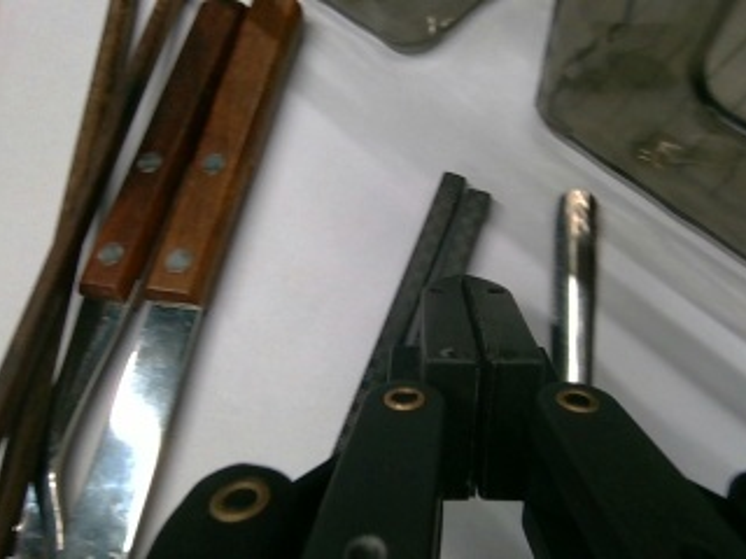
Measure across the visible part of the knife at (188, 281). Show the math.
True span ≈ 1.4 cm
Opposite edges: (153, 270), (210, 288)
Span in pixels = √((210 - 153)² + (288 - 270)²) = 60 px
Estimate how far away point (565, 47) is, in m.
0.108
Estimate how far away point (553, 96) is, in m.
0.121
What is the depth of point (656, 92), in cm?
9.9
